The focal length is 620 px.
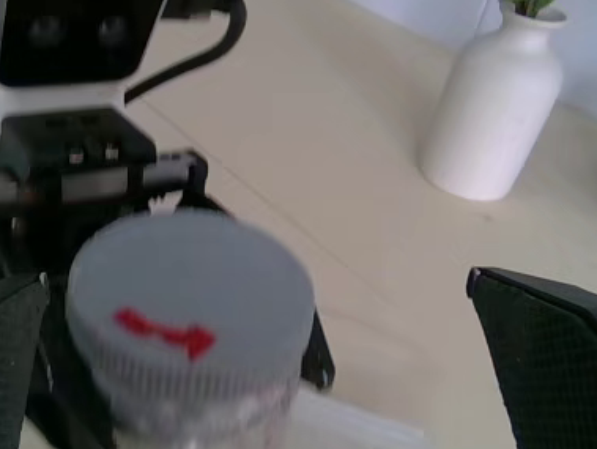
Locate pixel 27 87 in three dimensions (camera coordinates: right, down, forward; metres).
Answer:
(-0.073, -0.037, 0.161)

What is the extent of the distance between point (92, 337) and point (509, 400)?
6.7 cm

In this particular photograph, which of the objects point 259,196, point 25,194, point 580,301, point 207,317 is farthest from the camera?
point 259,196

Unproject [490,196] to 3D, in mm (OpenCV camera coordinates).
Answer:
(151, -22, 520)

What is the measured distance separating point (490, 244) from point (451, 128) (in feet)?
0.319

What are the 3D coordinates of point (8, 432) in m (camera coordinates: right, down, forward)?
(-0.039, 0.028, 0.079)

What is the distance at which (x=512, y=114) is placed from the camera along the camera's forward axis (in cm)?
48.1

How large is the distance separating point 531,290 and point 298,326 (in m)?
0.041

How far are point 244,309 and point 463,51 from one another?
0.432 metres

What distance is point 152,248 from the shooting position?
0.122 meters

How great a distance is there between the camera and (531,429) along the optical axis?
0.089 metres

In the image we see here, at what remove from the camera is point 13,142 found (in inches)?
6.26

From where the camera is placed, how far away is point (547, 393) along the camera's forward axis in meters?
0.085

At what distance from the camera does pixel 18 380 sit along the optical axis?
8.3 centimetres

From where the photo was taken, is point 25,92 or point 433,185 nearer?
point 25,92

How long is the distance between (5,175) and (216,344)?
9.0cm

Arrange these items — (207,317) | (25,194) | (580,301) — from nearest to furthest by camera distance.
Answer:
(580,301), (207,317), (25,194)

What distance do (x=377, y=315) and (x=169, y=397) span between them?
0.981 ft

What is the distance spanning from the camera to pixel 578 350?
79 millimetres

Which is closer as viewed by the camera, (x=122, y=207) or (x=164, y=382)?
(x=164, y=382)

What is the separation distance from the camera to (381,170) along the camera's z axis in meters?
0.529

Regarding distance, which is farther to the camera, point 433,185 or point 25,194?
point 433,185

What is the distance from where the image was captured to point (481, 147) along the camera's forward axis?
497mm
